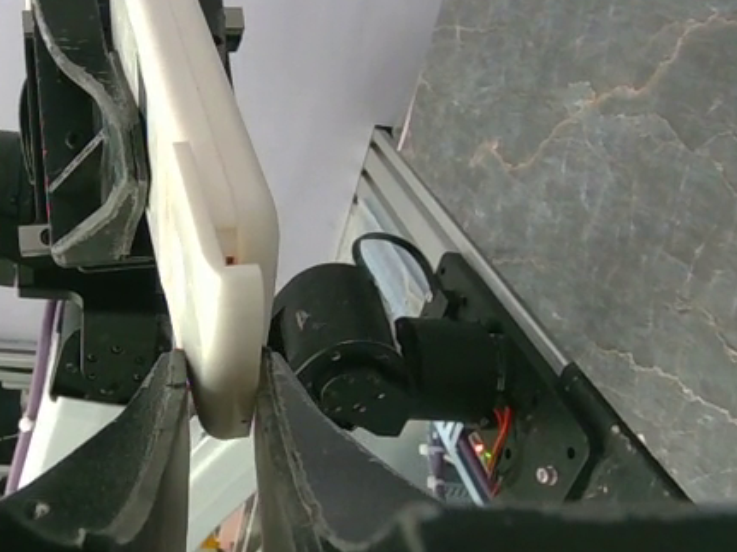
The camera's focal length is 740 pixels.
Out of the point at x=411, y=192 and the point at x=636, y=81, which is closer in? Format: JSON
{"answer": "point at x=636, y=81"}
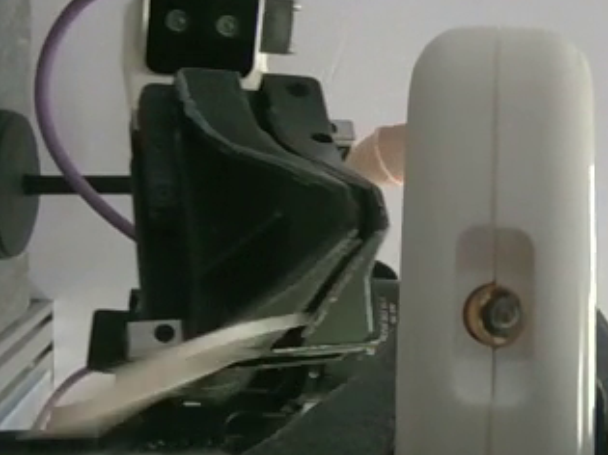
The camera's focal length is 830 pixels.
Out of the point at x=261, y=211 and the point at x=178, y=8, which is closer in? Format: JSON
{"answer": "point at x=261, y=211"}
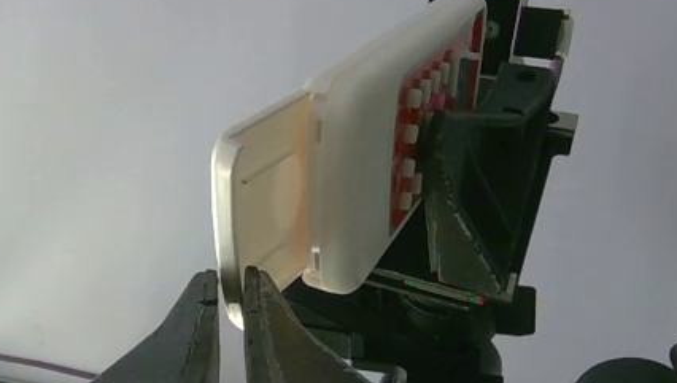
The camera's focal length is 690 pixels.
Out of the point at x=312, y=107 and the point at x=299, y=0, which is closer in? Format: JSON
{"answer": "point at x=312, y=107"}
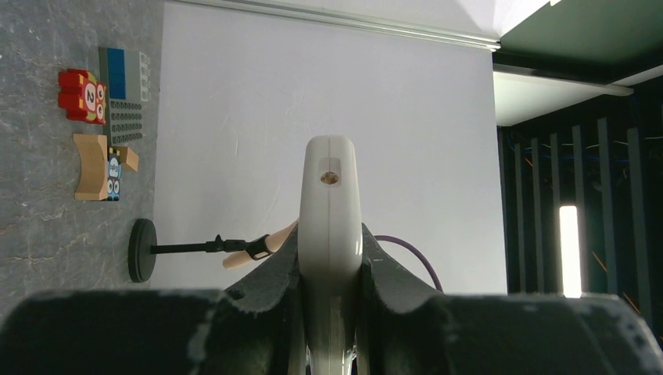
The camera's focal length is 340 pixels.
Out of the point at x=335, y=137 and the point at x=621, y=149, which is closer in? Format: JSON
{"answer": "point at x=335, y=137"}
